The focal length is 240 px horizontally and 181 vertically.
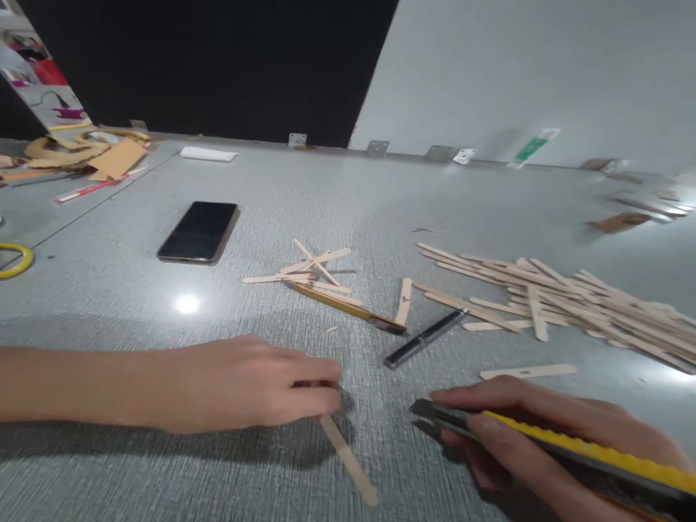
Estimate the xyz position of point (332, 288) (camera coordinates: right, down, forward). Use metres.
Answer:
(-0.020, 0.044, 0.290)

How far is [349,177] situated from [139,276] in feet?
1.582

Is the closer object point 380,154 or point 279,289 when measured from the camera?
point 279,289

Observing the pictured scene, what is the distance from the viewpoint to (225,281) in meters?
0.252

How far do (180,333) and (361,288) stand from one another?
0.697 ft

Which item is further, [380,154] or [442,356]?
[380,154]

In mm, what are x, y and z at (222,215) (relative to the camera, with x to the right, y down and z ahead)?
(-191, -94, 327)

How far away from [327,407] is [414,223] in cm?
37.5

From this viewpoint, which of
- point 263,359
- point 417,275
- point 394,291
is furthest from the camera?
point 417,275

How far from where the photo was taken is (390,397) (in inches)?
8.68

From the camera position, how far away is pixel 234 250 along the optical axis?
11.62 inches

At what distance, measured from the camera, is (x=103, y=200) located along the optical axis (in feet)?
0.971

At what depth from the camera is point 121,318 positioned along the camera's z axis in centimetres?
18.1

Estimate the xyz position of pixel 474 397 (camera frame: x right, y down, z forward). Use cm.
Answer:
(7.0, 11.0, 17.6)

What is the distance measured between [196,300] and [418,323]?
24.1 centimetres

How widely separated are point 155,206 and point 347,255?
1.096 ft

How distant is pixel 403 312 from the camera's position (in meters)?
0.293

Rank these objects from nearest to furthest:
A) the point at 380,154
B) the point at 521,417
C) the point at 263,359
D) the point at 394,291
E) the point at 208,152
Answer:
the point at 263,359 < the point at 521,417 < the point at 394,291 < the point at 208,152 < the point at 380,154

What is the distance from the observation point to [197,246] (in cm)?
27.3

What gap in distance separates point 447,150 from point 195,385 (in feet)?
2.738

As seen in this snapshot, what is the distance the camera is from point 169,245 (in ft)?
0.856

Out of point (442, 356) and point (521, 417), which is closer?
point (521, 417)

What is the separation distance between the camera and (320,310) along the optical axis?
0.862 feet
